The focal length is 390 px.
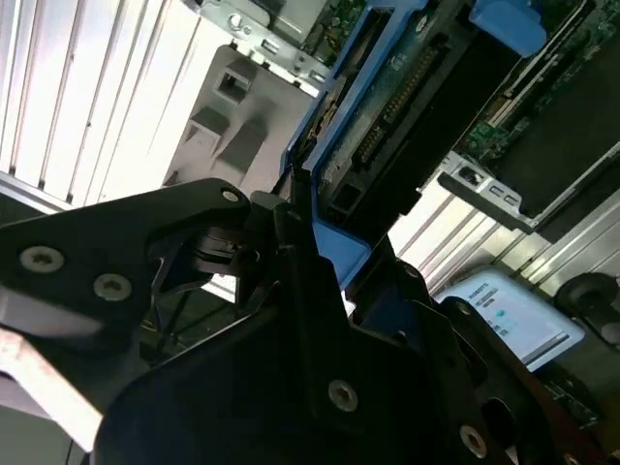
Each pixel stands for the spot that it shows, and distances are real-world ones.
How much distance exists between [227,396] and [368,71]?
0.393 feet

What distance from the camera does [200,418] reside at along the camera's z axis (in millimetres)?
57

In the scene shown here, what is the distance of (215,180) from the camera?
110 millimetres

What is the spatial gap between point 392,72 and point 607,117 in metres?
0.28

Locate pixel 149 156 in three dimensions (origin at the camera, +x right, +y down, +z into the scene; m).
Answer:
(-0.206, -0.097, 0.498)

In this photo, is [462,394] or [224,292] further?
[224,292]

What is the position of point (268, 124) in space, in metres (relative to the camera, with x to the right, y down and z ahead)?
(-0.047, -0.126, 0.457)

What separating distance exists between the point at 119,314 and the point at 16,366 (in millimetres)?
20

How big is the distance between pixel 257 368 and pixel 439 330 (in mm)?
47

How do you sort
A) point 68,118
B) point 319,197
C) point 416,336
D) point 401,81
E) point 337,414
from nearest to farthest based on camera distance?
point 337,414 < point 416,336 < point 401,81 < point 319,197 < point 68,118

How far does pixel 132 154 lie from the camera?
498mm

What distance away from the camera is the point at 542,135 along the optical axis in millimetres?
383

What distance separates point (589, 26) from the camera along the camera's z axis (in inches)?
14.54

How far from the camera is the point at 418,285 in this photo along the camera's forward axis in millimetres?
119

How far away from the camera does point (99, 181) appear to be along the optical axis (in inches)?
20.59

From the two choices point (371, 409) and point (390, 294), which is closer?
point (371, 409)

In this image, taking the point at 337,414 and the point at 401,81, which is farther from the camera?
the point at 401,81

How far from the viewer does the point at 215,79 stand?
0.43m

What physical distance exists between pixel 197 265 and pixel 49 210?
565 millimetres

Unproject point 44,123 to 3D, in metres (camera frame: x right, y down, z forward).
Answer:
(-0.336, -0.137, 0.484)

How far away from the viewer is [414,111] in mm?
114

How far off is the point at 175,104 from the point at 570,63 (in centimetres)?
43.1

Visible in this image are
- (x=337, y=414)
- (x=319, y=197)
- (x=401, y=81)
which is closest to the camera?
(x=337, y=414)
